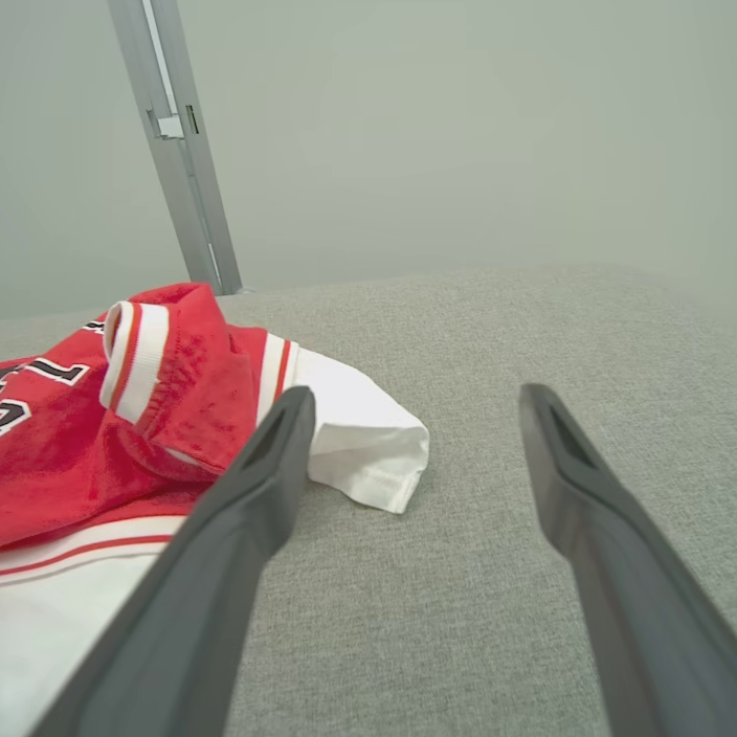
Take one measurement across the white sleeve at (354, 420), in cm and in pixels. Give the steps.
Real span: about 5.6 cm
Edge pixels: (323, 483), (373, 382)
Apparent span = sqrt((373 - 323)^2 + (483 - 382)^2) = 113 px
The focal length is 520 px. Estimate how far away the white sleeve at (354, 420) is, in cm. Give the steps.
Depth = focal length * real span / apparent span = 520 * 5.6 / 113 = 25.8 cm
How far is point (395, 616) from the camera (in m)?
0.203
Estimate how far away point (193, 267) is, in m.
0.767
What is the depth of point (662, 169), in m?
0.762
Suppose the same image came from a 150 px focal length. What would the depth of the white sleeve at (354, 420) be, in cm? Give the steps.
Depth = focal length * real span / apparent span = 150 * 5.6 / 113 = 7.4 cm
